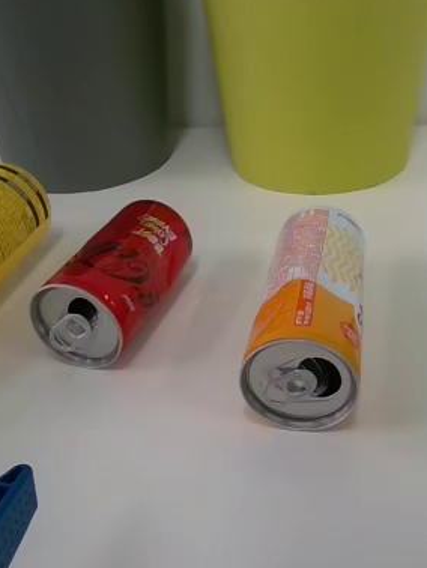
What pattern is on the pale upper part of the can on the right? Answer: It has wavy yellowish lines on a white background.
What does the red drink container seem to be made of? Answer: It seems to be made of thin metal, with a silvery top and a pull tab.
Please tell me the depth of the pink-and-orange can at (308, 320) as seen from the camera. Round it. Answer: 0.25 m.
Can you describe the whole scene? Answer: Two opened drink cans, one red and one mostly orange, lie on their sides on a white surface. A yellow cylindrical object is partly in view at the left edge, and part of something blue shows at the lower left. Behind them stand a dark gray container and a yellow-green one.
